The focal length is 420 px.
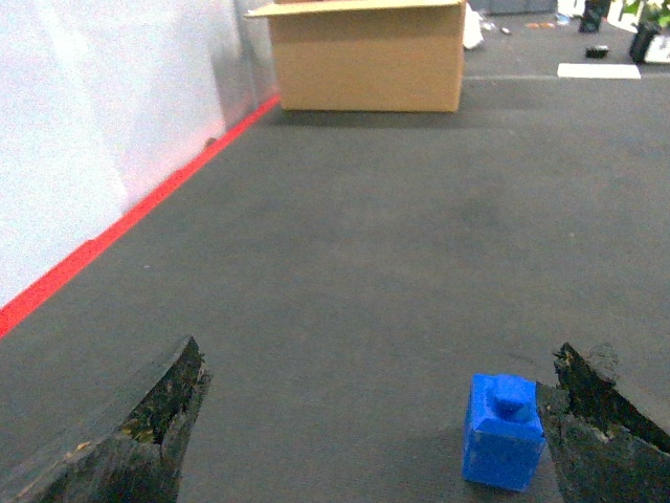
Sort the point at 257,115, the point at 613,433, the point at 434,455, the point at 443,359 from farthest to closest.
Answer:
the point at 257,115, the point at 443,359, the point at 434,455, the point at 613,433

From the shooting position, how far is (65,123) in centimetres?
60.4

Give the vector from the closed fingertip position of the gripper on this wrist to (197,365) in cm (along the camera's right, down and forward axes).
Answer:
(-4.1, 0.0, -0.7)

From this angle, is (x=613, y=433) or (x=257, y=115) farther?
(x=257, y=115)

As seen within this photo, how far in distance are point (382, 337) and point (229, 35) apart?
0.911 m

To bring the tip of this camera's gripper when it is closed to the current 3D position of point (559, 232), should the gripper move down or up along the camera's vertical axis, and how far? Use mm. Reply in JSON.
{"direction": "up", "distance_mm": 64}

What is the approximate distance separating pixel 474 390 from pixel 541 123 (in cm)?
83.3

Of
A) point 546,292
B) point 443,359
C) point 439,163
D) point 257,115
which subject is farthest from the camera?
point 257,115

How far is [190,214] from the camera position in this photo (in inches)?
27.31

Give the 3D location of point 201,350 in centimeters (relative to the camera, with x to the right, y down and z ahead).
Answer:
(-14.9, 9.2, 44.2)

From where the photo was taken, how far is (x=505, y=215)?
0.625 meters

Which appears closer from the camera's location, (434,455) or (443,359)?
(434,455)

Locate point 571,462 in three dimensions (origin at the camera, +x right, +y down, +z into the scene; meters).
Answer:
(0.050, 0.044, 0.093)

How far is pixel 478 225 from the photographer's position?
60.4 centimetres

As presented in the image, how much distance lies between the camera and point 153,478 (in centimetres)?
7.7

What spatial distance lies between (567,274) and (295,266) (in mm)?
333

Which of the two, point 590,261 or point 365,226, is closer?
point 590,261

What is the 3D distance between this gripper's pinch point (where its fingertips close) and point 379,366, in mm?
317

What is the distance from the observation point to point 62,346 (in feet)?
1.518

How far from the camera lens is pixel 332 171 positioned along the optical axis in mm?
795

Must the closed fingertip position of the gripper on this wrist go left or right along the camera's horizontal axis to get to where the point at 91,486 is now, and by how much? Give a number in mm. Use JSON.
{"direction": "left", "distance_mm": 47}

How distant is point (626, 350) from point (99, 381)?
0.513 m

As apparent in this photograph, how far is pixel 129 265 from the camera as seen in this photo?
58.5 centimetres

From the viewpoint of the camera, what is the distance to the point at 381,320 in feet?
1.505

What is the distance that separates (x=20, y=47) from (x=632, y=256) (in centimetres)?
81.2

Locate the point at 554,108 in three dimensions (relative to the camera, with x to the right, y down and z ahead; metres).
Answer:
(0.506, -0.371, 1.014)

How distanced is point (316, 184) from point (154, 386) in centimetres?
69.0
